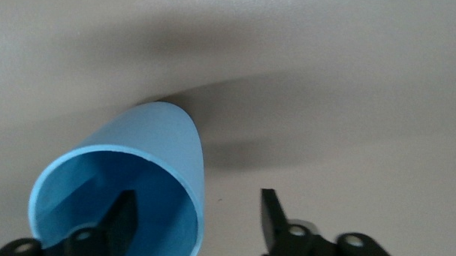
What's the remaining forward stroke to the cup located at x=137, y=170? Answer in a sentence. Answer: Measured along the approach axis, the fingertips are short of the cup located at x=137, y=170 by 60 millimeters.
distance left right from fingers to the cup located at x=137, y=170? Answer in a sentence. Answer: The horizontal offset in the image from the tool tip to the cup located at x=137, y=170 is 51 millimeters to the left.
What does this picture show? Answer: It shows a blue cup-like object on a plain, pale surface, with parts of a black gripper at the bottom of the view.
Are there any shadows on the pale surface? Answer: Yes, there are.
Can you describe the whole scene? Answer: A light blue, hollow cup-like object lies on its side on a plain, pale surface, with its open end facing the camera. Black gripper fingers reach in from the bottom edge, and soft shadows fall across the surface.
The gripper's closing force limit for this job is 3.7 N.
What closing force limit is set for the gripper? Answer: 3.7 N
